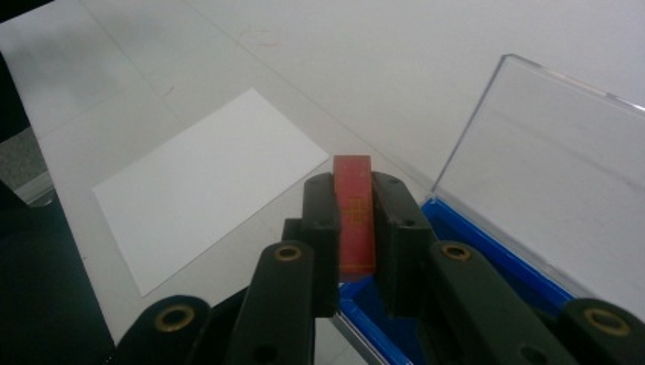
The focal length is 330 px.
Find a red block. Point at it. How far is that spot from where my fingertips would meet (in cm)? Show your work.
Where the fingertips would meet: at (347, 207), depth ≈ 11.2 cm
Red block: at (353, 212), depth ≈ 9.5 cm
Ahead = object depth - fingertip depth = 9.5 - 11.2 = -1.7 cm
Right of the fingertips ≈ 0.0 cm
Down from the fingertips ≈ 0.0 cm
Distance = sqrt(ahead^2 + right^2 + down^2) = sqrt((-1.7)^2 + 0.0^2 + 0.0^2) = 1.7 cm
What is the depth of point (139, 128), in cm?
27.9
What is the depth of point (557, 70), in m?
0.251
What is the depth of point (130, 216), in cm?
23.1
